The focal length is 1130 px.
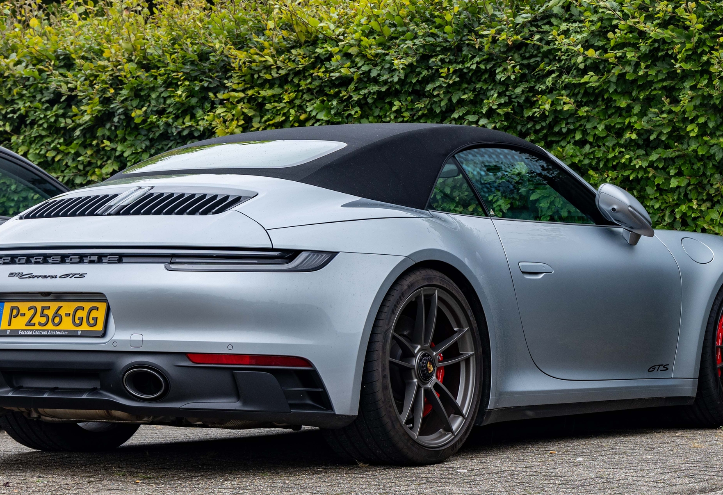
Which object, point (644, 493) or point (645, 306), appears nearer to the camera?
point (644, 493)

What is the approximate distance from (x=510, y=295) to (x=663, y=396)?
1.23 meters

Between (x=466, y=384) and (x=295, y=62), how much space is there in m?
3.98

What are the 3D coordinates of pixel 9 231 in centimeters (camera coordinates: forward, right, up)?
(434, -134, 6)

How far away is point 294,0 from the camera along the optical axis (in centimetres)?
820

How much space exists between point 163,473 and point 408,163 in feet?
5.10

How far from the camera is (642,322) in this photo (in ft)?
17.2

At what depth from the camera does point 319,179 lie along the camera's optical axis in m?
4.32

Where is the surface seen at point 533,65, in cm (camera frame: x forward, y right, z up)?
(705, 108, 114)

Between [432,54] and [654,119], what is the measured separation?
1.55 m

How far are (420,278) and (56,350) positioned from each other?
133 centimetres

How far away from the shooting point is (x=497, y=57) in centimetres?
713

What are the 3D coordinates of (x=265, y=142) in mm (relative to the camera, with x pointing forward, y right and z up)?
(4894, -417, 452)

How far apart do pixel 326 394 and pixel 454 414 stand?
0.74 meters

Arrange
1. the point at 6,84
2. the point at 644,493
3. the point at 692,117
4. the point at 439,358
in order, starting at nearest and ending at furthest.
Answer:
the point at 644,493 < the point at 439,358 < the point at 692,117 < the point at 6,84

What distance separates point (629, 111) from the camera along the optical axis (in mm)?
6801

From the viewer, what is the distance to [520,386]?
4650 millimetres

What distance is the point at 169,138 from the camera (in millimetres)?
8531

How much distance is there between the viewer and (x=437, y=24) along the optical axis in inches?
290

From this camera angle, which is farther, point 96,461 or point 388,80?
point 388,80

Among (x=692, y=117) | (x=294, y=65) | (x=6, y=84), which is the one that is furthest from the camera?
(x=6, y=84)

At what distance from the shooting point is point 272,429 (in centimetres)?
595

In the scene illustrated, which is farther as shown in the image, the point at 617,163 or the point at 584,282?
the point at 617,163
